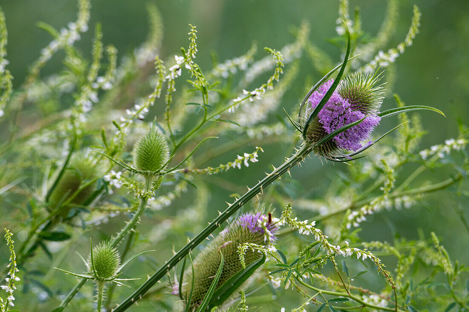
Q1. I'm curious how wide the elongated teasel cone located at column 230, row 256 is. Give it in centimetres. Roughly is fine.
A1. I'd say 3 cm.

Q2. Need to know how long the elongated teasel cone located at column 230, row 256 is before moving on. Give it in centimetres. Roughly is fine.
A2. It's about 7 cm long.

